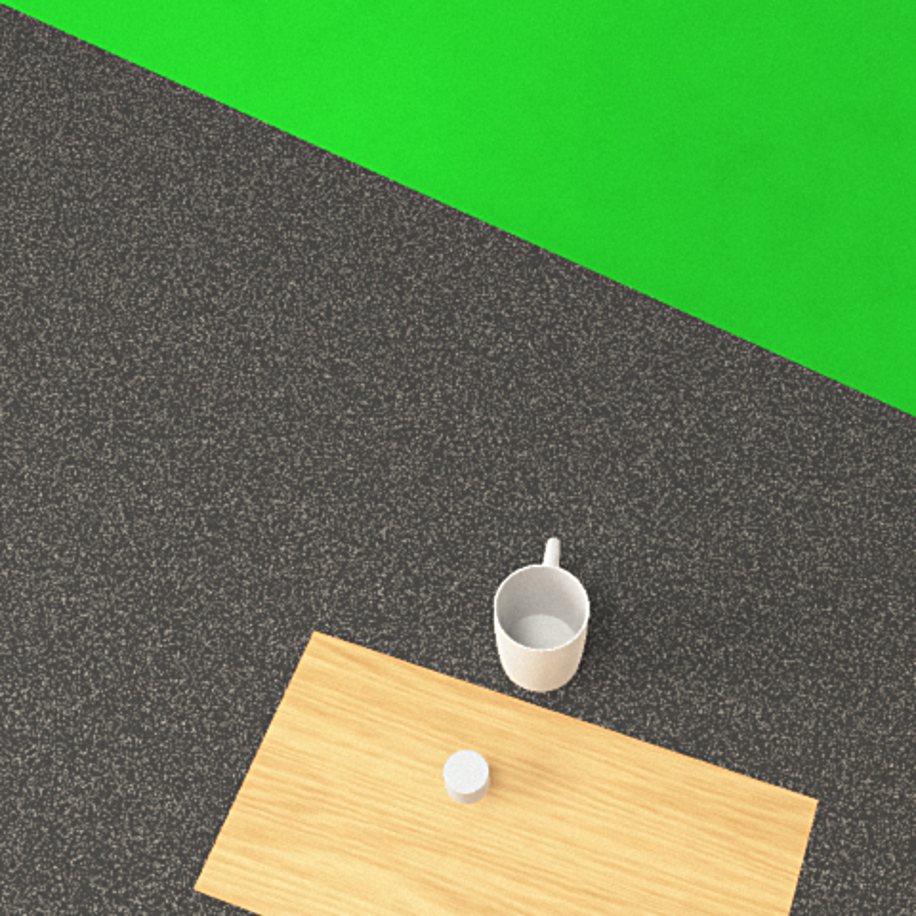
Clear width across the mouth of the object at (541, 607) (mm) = 69
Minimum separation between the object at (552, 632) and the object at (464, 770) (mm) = 70
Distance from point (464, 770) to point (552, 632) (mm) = 140
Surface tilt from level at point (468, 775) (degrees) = 0
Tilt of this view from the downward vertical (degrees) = 31
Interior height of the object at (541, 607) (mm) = 81
